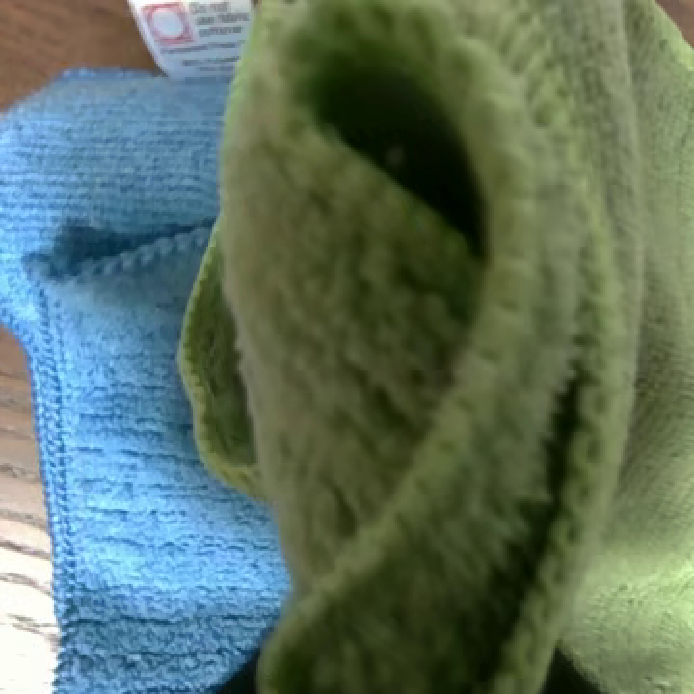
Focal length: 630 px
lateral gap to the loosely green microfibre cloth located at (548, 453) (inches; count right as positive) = +0.6
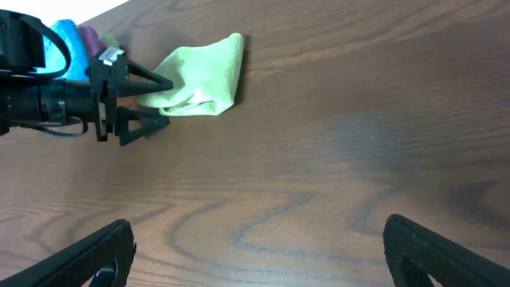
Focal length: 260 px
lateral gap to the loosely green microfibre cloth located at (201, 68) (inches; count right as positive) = -3.2
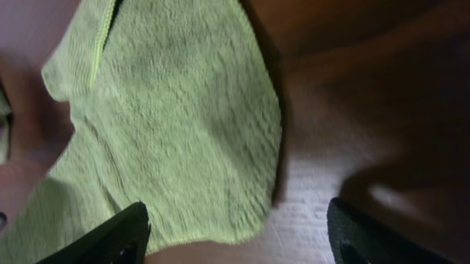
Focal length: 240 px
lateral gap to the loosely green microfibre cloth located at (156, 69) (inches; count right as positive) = -1.6
